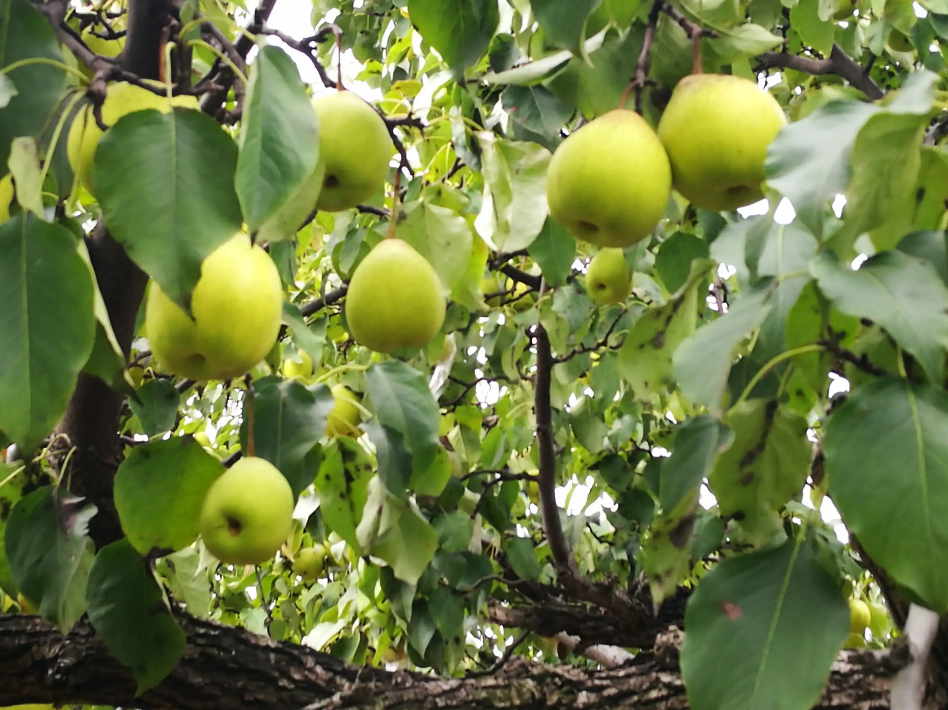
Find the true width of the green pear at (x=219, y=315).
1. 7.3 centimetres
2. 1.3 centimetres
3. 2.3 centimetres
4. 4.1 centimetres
1
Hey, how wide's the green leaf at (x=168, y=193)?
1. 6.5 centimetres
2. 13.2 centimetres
1
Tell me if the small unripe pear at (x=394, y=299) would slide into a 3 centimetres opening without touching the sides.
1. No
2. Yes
1
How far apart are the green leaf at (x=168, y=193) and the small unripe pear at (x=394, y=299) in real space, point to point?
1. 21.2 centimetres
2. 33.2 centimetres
1
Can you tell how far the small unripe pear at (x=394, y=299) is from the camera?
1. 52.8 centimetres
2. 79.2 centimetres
2
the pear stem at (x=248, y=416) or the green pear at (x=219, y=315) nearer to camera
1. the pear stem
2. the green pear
2
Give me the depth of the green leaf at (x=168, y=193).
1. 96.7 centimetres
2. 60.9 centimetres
2
